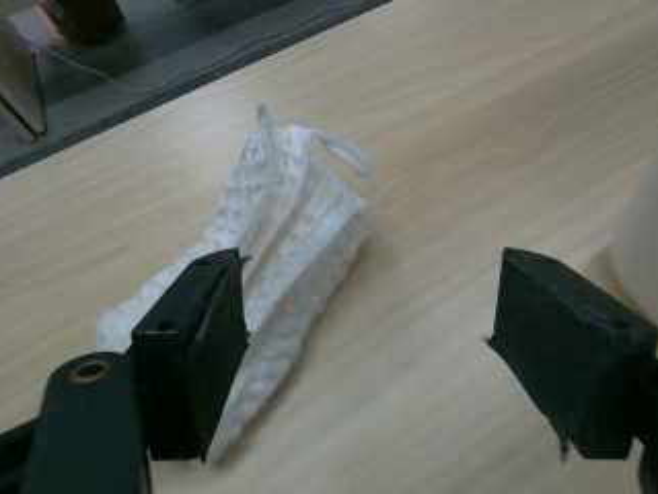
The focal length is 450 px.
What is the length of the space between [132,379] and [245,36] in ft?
5.680

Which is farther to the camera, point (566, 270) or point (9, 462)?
point (566, 270)

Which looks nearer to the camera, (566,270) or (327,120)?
(566,270)

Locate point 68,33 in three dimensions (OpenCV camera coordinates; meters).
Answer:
(-1.003, -0.821, 1.724)

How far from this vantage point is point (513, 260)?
0.306 ft

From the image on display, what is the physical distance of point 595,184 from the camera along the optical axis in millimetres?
231

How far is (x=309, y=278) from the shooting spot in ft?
0.676

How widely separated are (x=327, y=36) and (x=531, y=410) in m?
0.295

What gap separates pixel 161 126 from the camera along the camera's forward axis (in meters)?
0.317

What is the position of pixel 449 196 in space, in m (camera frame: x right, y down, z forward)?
(0.065, -0.027, 0.242)

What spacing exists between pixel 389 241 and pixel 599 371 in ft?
0.542

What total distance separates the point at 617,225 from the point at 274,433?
0.186 metres

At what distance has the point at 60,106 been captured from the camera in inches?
59.69

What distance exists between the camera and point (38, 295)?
9.87 inches

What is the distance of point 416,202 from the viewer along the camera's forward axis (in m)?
0.243

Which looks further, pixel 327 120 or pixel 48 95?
pixel 48 95

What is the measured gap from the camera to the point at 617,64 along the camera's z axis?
277 millimetres
